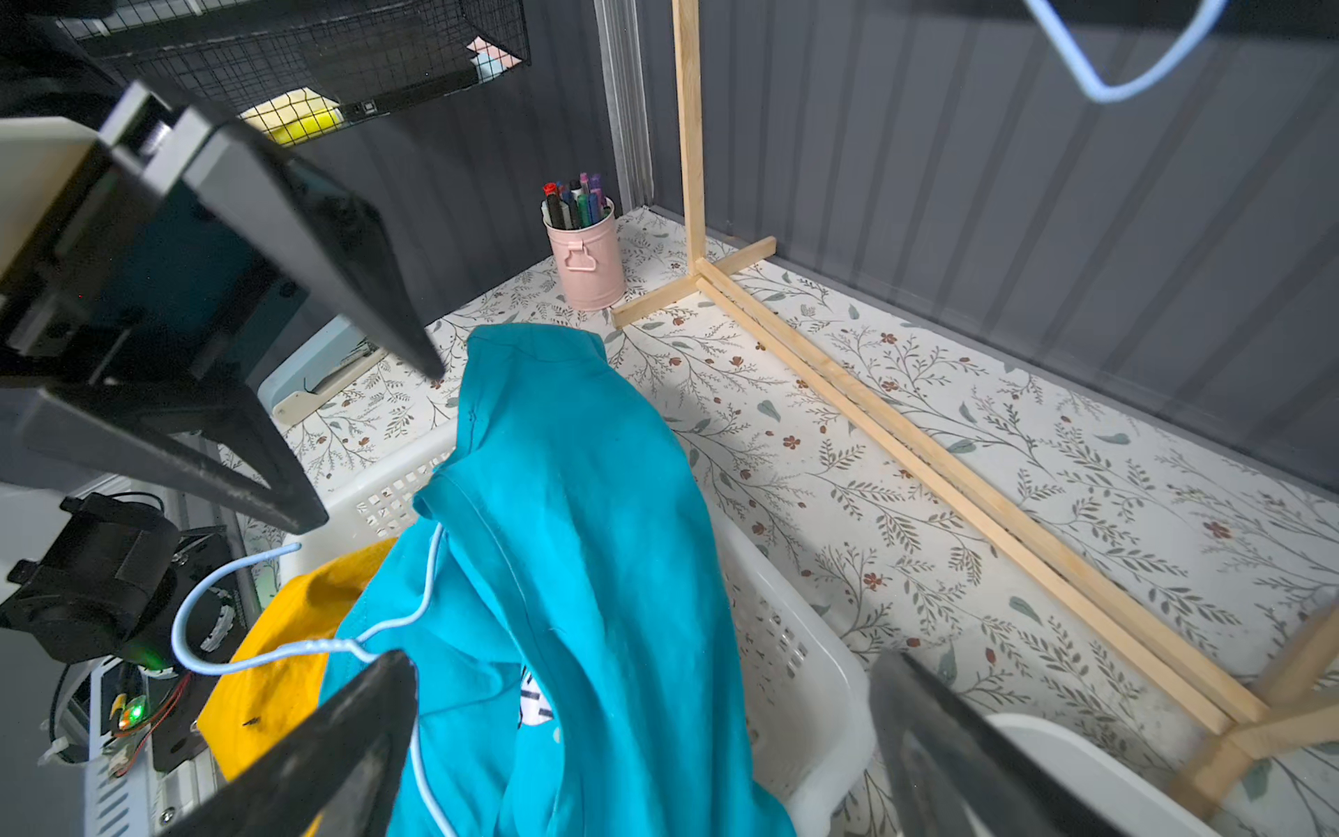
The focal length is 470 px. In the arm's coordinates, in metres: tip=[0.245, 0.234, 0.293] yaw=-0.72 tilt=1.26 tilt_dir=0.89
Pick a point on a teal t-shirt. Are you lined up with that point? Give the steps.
Teal t-shirt: pixel (579, 591)
Spot straight below the gripper: (684, 796)
Offset right in the image ≈ -0.045 m
Offset up in the image ≈ 0.068 m
Image right, in the arm's axes = (cos(yaw), sin(yaw)) = (cos(-0.72), sin(-0.72)) = (0.752, -0.659)
Image up, in the arm's axes = (-sin(yaw), cos(yaw)) = (0.659, 0.752)
Move = offset right × image right + offset up × image up = -0.045 × (0.752, -0.659) + 0.068 × (0.659, 0.752) = (0.011, 0.081) m
New position = tip + move = (0.245, 0.234) + (0.011, 0.081) = (0.256, 0.315) m
Distance to move = √(0.011² + 0.081²) = 0.082 m
Lined up (within 0.02 m)? 0.082 ≥ 0.02, so no
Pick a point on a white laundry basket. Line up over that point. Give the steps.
White laundry basket: pixel (806, 684)
Spot straight below the gripper: (684, 796)
Offset right in the image ≈ 0.070 m
Offset up in the image ≈ 0.059 m
Image right, in the arm's axes = (cos(yaw), sin(yaw)) = (cos(-0.72), sin(-0.72)) = (0.752, -0.659)
Image up, in the arm's axes = (-sin(yaw), cos(yaw)) = (0.659, 0.752)
Move = offset right × image right + offset up × image up = 0.070 × (0.752, -0.659) + 0.059 × (0.659, 0.752) = (0.092, -0.002) m
New position = tip + move = (0.245, 0.234) + (0.092, -0.002) = (0.337, 0.232) m
Distance to move = √(0.092² + (-0.002)²) = 0.092 m
Lined up before the move (within 0.02 m)? 0.092 ≥ 0.02, so no
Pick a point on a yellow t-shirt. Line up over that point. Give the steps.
Yellow t-shirt: pixel (262, 702)
Spot straight below the gripper: (684, 796)
Offset right in the image ≈ -0.228 m
Offset up in the image ≈ 0.043 m
Image right, in the arm's axes = (cos(yaw), sin(yaw)) = (cos(-0.72), sin(-0.72)) = (0.752, -0.659)
Image up, in the arm's axes = (-sin(yaw), cos(yaw)) = (0.659, 0.752)
Move = offset right × image right + offset up × image up = -0.228 × (0.752, -0.659) + 0.043 × (0.659, 0.752) = (-0.143, 0.183) m
New position = tip + move = (0.245, 0.234) + (-0.143, 0.183) = (0.102, 0.417) m
Distance to move = √((-0.143)² + 0.183²) = 0.232 m
Lined up before the move (within 0.02 m)? 0.232 ≥ 0.02, so no
